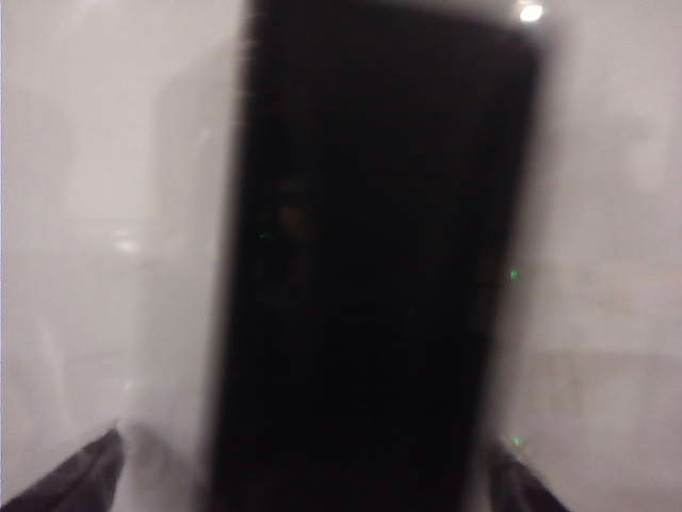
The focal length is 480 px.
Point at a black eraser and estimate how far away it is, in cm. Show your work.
Position in the image: (373, 267)
Edge pixels: (232, 250), (504, 274)
Size in pixels = √((504 − 232)² + (274 − 250)²) = 273 px
Real size ≈ 5.7 cm
Depth = focal length × real size / size in pixels = 480 × 5.7 / 273 = 10.0 cm
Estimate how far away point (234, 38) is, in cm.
9.1
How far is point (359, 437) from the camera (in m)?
0.106
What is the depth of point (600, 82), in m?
0.098
